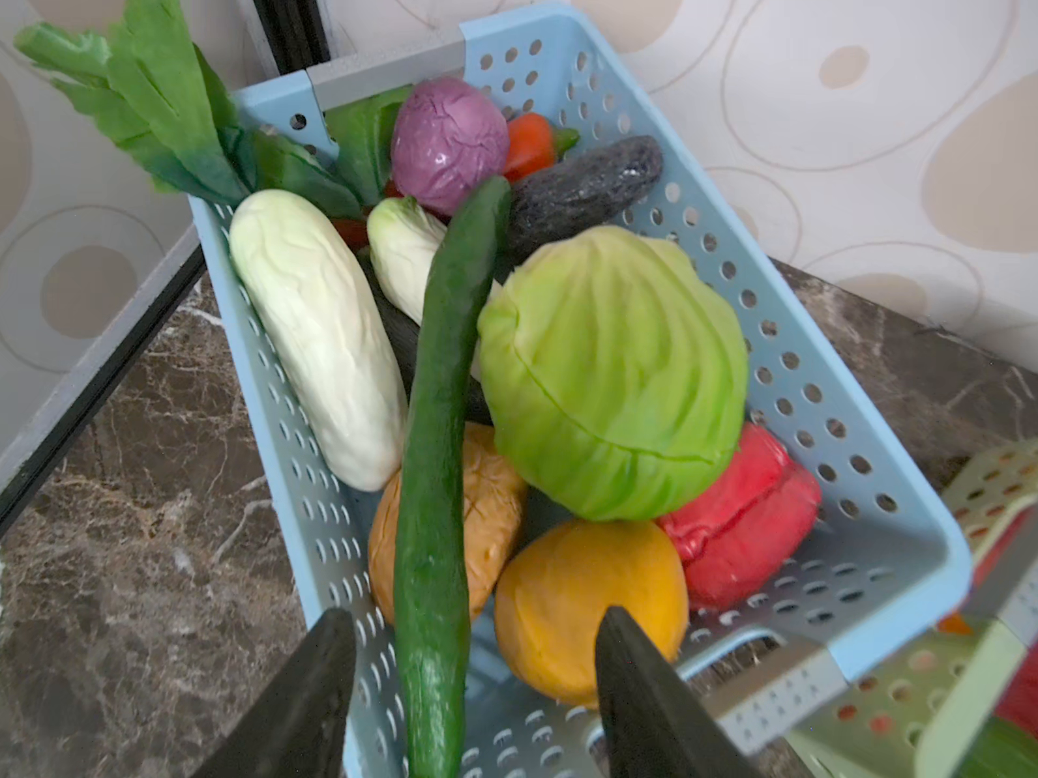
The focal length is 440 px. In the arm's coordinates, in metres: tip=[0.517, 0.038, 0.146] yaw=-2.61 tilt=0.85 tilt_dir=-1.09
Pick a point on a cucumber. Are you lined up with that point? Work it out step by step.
Cucumber: at (440, 415)
Spot straight below the gripper: (457, 619)
Offset right in the picture ≈ -0.007 m
Offset up in the picture ≈ 0.065 m
Picture right, in the arm's axes = (cos(yaw), sin(yaw)) = (cos(-2.61), sin(-2.61)) = (-0.862, -0.507)
Picture up, in the arm's axes = (-sin(yaw), cos(yaw)) = (0.507, -0.862)
Move = offset right × picture right + offset up × picture up = -0.007 × (-0.862, -0.507) + 0.065 × (0.507, -0.862) = (0.039, -0.052) m
New position = tip + move = (0.517, 0.038) + (0.039, -0.052) = (0.556, -0.014) m
Distance to move = √(0.039² + (-0.052)²) = 0.065 m
Lined up (within 0.02 m)? 0.065 ≥ 0.02, so no
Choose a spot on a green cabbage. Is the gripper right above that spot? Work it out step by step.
Green cabbage: at (609, 374)
Spot straight below the gripper: (457, 619)
Offset right in the picture ≈ 0.040 m
Offset up in the picture ≈ 0.061 m
Picture right, in the arm's axes = (cos(yaw), sin(yaw)) = (cos(-2.61), sin(-2.61)) = (-0.862, -0.507)
Picture up, in the arm's axes = (-sin(yaw), cos(yaw)) = (0.507, -0.862)
Move = offset right × picture right + offset up × picture up = 0.040 × (-0.862, -0.507) + 0.061 × (0.507, -0.862) = (-0.004, -0.073) m
New position = tip + move = (0.517, 0.038) + (-0.004, -0.073) = (0.513, -0.035) m
Distance to move = √((-0.004)² + (-0.073)²) = 0.073 m
Lined up (within 0.02 m)? 0.073 ≥ 0.02, so no
